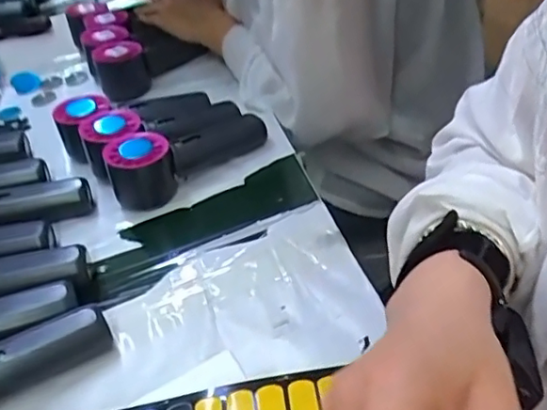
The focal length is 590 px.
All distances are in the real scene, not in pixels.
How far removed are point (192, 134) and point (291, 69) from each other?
0.400 ft

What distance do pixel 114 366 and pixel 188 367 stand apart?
0.186 feet

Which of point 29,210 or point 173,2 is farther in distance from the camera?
point 173,2

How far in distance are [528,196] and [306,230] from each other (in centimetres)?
20.3

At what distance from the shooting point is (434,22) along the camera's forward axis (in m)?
0.644

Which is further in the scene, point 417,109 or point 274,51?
point 417,109

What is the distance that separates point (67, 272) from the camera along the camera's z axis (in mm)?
465

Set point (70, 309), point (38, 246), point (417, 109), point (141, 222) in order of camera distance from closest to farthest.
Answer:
point (70, 309) → point (38, 246) → point (141, 222) → point (417, 109)

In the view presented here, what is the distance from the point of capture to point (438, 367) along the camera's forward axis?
0.213 m

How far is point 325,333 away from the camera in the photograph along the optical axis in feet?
1.343

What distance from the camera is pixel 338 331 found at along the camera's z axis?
0.410 m

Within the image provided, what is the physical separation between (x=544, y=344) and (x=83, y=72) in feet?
2.258

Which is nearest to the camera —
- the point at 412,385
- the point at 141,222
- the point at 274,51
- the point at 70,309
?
the point at 412,385

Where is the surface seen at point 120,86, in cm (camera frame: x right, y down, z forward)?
(-17.1, -13.2, 66.6)

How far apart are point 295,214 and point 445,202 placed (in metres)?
0.188

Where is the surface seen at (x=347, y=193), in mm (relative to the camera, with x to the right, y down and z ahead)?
(98, -16, 776)

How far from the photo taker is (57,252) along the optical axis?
0.472 metres

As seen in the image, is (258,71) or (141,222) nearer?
(141,222)

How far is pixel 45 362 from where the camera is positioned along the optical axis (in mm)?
409

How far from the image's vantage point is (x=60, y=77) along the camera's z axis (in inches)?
30.81

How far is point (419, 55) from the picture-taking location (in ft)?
2.147

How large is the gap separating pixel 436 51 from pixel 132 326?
0.449 m

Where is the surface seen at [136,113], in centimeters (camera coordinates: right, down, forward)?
(-13.6, -9.1, 59.1)
